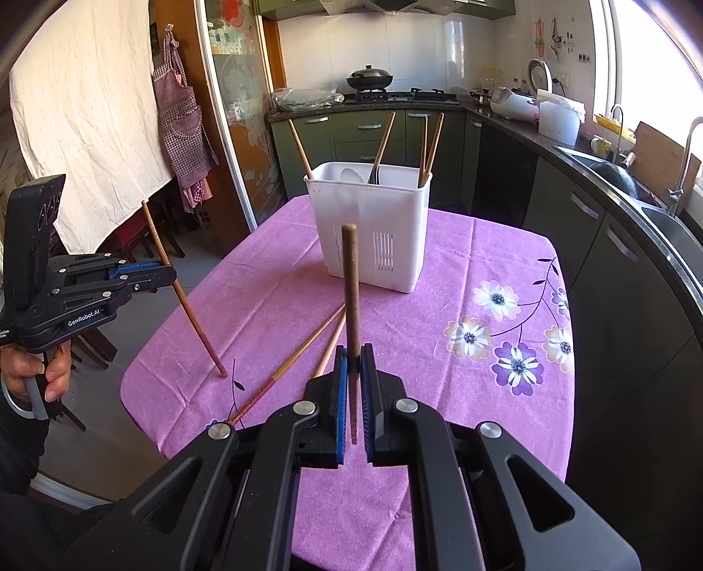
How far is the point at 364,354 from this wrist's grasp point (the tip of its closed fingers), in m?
0.019

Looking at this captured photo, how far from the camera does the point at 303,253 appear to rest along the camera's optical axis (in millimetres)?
454

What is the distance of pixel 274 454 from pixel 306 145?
1854mm

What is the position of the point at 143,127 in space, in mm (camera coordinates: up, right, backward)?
(750, -946, -801)

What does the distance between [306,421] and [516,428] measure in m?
0.255

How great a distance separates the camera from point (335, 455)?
67 millimetres

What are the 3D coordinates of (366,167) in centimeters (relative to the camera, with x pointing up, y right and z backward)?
(15.3, 2.1, -31.3)

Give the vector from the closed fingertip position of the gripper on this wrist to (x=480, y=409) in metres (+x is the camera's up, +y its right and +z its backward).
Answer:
(-0.088, 0.135, -0.110)

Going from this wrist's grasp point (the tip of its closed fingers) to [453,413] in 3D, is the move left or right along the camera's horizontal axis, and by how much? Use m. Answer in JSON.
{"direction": "right", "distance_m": 0.105}

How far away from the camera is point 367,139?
1549 mm

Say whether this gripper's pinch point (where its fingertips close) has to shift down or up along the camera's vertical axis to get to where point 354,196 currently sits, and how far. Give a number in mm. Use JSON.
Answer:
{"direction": "up", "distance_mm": 138}

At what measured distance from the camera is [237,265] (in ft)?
1.489

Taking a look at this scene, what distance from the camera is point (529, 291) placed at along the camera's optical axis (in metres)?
0.340

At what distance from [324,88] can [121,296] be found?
2.032m

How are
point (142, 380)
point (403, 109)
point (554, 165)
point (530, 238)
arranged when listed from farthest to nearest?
point (403, 109), point (554, 165), point (530, 238), point (142, 380)

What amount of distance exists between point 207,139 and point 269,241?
3.386ft

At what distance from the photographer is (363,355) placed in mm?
114

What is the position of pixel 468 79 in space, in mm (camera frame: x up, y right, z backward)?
(1674, 946, -1513)

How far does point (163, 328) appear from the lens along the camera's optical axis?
364 mm

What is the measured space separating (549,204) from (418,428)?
0.987 m

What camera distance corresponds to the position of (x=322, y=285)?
39.4cm

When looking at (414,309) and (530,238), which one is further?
(530,238)

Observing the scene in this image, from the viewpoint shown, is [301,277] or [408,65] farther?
[408,65]

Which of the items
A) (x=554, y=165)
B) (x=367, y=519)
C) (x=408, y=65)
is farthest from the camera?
(x=408, y=65)

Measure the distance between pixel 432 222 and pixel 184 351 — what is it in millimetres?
473

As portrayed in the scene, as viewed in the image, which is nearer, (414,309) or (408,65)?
(414,309)

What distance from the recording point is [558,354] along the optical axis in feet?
0.860
